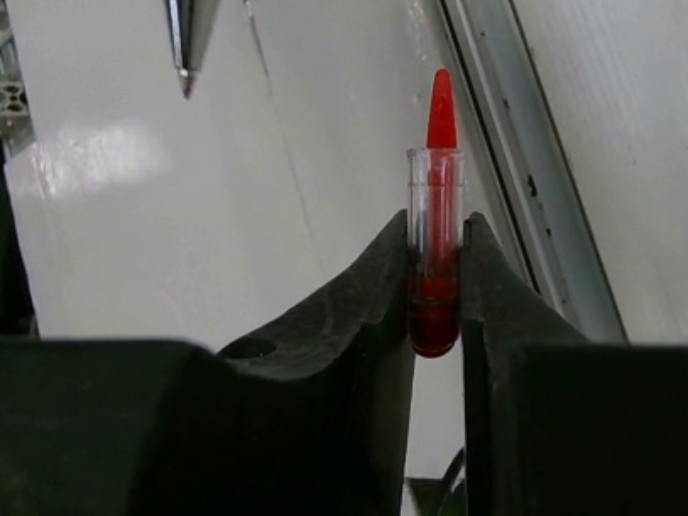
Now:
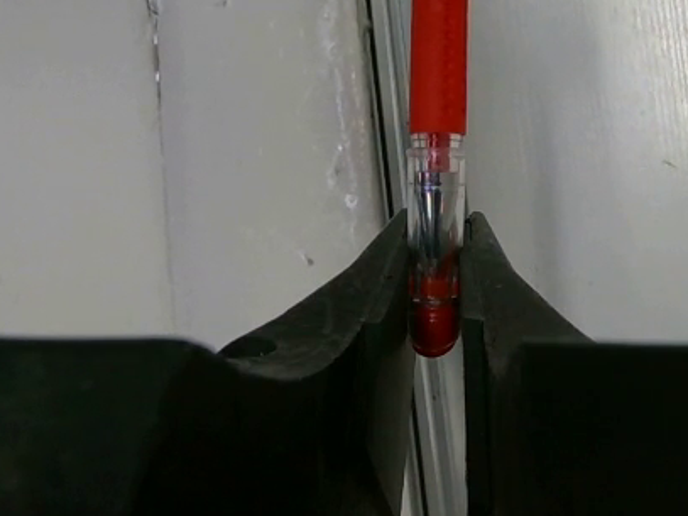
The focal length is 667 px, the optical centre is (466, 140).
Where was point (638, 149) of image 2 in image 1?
out of view
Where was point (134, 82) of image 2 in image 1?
[246, 66]
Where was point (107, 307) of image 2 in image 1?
[271, 269]
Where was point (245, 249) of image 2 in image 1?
[362, 192]
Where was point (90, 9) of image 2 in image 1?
hidden
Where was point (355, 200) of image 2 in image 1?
hidden
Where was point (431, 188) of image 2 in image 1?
moved
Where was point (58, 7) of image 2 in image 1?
hidden
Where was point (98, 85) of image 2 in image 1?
[222, 77]
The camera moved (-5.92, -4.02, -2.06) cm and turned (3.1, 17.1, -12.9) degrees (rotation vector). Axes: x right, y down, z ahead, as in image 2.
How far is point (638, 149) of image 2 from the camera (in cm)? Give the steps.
Same point in image 1: out of view, so can't triangulate
Estimated depth: about 34.3 cm
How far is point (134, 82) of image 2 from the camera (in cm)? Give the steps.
Same point in image 1: (246, 66)
Lens distortion: small
With the camera's turn undone = (246, 66) rotated by (-3.1, -17.1, 12.9) degrees = (21, 15)
Disparity in x = 21 - 134 = -113 px
Pixels from centre = 21 - 466 = -445 px
Depth = (focal length * move right - pixels from centre * move ahead) / disparity = (667 * (-5.92) - (-445) * (-2.06)) / (-113) = (-3948.64 - 916.7) / (-113) = -4865.34 / (-113) = 43.1 cm
